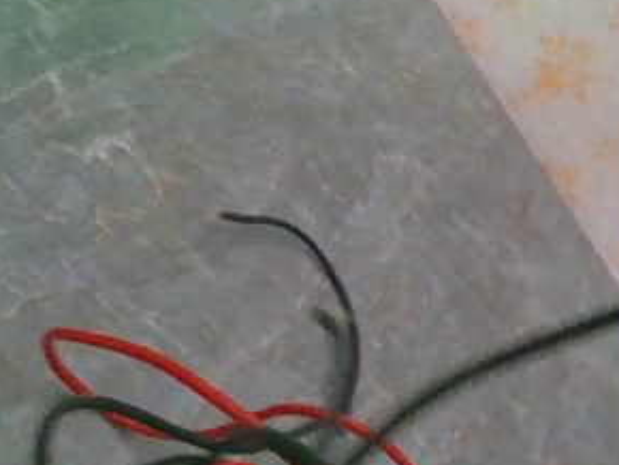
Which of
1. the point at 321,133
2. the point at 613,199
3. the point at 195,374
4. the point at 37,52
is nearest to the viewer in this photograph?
the point at 195,374

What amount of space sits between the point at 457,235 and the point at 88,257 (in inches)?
8.78

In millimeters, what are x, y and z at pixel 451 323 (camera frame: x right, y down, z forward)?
(68, 43, 394)

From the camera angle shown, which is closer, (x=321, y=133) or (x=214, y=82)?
(x=214, y=82)

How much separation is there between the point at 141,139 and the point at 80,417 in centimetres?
11.7

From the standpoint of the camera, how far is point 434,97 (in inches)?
20.34

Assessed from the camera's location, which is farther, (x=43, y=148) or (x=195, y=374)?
(x=43, y=148)

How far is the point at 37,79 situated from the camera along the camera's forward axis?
0.991 ft

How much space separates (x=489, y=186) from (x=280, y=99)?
0.162 meters

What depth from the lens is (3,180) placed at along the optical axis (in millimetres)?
270

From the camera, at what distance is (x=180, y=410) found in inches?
10.44

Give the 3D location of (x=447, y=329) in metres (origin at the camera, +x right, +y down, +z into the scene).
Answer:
(0.065, 0.045, 0.387)

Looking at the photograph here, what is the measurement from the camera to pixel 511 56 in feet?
2.112

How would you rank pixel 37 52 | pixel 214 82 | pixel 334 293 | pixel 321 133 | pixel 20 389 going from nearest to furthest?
1. pixel 20 389
2. pixel 37 52
3. pixel 334 293
4. pixel 214 82
5. pixel 321 133

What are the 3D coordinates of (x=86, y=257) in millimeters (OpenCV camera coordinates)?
(-70, 8, 274)

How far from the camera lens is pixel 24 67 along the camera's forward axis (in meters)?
0.301

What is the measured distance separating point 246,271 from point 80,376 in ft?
0.283

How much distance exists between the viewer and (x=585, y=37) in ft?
1.990

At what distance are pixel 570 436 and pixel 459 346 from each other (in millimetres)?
82

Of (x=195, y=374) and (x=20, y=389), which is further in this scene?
(x=195, y=374)

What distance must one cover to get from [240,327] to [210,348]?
0.018 m

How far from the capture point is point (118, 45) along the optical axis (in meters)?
0.342

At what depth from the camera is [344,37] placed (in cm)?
47.8
